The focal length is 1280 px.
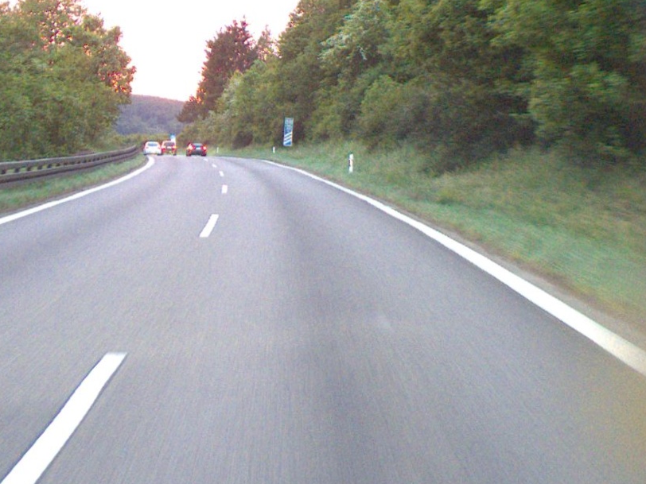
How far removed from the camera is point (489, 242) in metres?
19.7

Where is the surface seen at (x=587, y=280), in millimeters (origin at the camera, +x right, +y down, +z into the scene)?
(2807, 381, 13672)

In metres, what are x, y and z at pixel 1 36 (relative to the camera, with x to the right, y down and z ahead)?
(-15.67, -9.52, 62.18)

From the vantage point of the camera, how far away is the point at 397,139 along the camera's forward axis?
59332mm

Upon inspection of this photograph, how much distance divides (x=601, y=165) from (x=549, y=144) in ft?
18.6

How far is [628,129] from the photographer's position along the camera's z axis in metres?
28.1

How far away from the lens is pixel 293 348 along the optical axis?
9.63m

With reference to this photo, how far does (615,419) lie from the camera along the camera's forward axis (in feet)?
23.7

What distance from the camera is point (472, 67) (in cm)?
4091

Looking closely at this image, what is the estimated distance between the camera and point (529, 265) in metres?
16.3

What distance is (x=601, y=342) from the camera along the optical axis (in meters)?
9.98

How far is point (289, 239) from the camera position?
65.5 ft

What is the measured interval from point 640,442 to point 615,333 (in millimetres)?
3898

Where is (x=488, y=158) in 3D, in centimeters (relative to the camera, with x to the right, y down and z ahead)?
(522, -251, 4028)

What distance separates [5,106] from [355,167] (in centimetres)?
1550
